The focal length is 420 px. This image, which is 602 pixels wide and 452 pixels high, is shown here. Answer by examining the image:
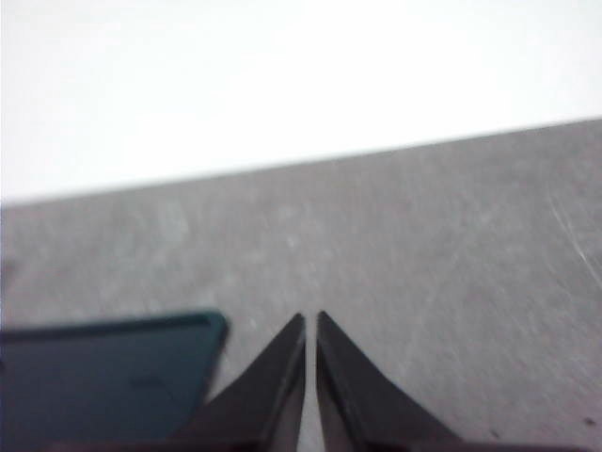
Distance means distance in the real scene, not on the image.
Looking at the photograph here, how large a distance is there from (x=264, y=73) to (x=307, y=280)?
1.278ft

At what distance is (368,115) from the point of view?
68.5 centimetres

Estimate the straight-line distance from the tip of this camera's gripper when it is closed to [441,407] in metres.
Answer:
0.181

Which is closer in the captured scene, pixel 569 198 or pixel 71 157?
pixel 569 198

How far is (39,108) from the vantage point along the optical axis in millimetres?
691

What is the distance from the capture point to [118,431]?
278mm

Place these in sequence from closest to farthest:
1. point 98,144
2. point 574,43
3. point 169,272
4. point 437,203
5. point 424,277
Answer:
point 424,277 → point 169,272 → point 437,203 → point 574,43 → point 98,144

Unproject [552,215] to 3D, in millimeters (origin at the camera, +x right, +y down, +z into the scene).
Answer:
(255, -10, 446)

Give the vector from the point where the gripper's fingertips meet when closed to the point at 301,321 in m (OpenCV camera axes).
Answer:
(-0.003, -0.004, -0.009)

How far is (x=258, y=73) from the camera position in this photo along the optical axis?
66.2 cm

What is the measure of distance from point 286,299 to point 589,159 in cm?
45.4

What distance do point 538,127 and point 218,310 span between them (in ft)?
1.979

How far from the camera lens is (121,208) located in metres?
0.657

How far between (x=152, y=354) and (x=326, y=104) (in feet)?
1.561

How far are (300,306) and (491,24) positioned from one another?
519 mm

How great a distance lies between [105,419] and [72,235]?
14.70 inches

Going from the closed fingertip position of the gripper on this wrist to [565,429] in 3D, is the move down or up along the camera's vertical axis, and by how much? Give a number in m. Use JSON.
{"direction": "down", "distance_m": 0.085}

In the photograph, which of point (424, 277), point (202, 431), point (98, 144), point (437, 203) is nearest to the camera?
point (202, 431)

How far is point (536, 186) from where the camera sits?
0.512m

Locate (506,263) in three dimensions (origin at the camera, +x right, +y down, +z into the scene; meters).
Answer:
(0.178, 0.035, 0.384)

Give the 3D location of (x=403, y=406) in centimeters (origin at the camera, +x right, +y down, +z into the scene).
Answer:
(1.7, 3.2, 7.5)

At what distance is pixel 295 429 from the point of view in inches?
4.06

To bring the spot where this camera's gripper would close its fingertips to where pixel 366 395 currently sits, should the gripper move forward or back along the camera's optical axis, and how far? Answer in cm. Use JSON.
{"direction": "back", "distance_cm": 4.5}

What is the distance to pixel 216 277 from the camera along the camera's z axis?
1.430ft

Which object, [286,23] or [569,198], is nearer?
[569,198]

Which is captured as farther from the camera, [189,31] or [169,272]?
[189,31]

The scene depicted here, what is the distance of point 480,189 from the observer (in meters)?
0.527
